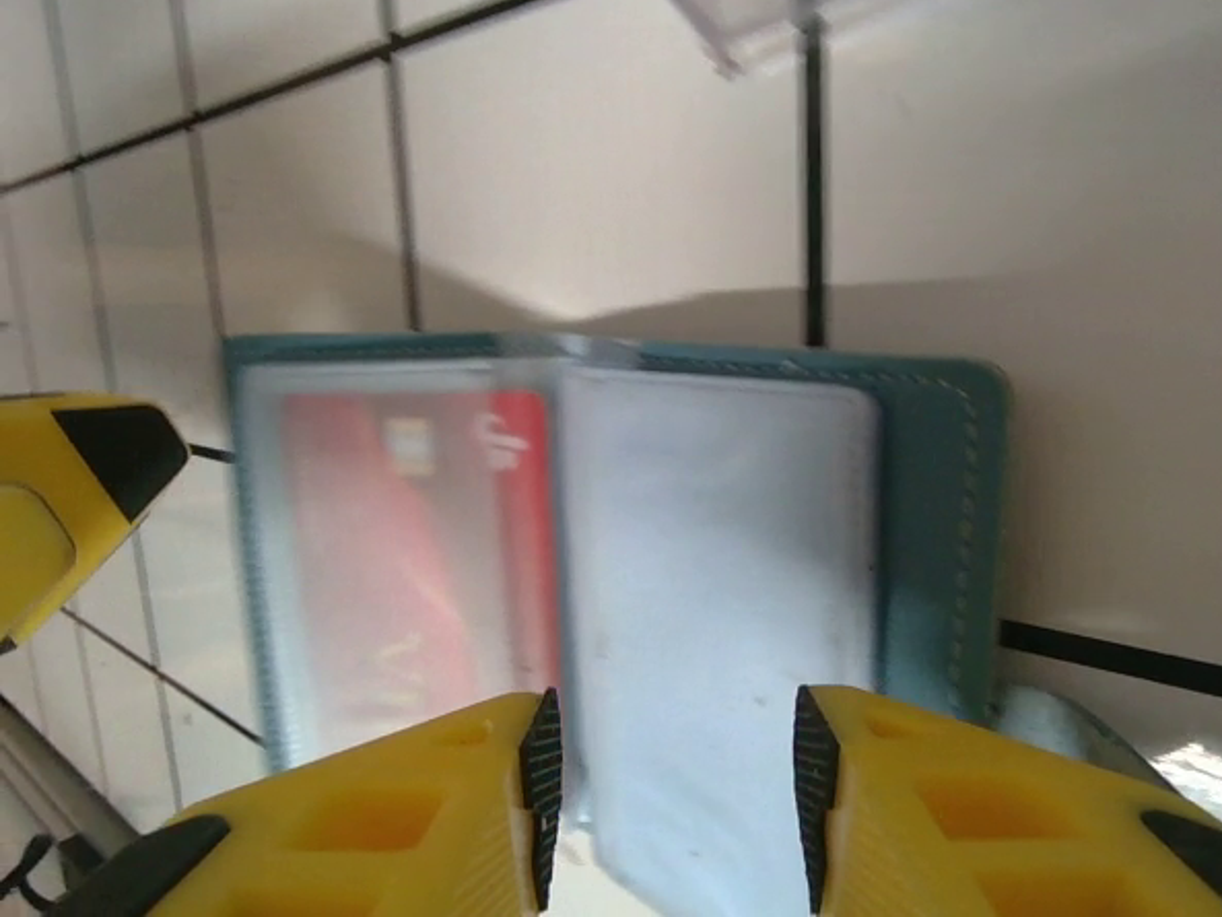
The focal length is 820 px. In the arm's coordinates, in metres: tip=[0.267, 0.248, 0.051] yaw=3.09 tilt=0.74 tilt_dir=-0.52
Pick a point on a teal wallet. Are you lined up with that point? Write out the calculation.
Teal wallet: at (714, 567)
Where the gripper would land, going straight down: (804, 648)
Offset right in the image ≈ -0.014 m
Offset up in the image ≈ 0.009 m
Image right, in the arm's axes = (cos(yaw), sin(yaw)) = (cos(3.09), sin(3.09)) = (-0.999, 0.052)
Image up, in the arm's axes = (-sin(yaw), cos(yaw)) = (-0.052, -0.999)
Move = offset right × image right + offset up × image up = -0.014 × (-0.999, 0.052) + 0.009 × (-0.052, -0.999) = (0.014, -0.010) m
New position = tip + move = (0.267, 0.248) + (0.014, -0.010) = (0.281, 0.238) m
Length of the move = √(0.014² + (-0.010)²) = 0.017 m
Lined up (within 0.02 m)? 0.017 < 0.02, so yes
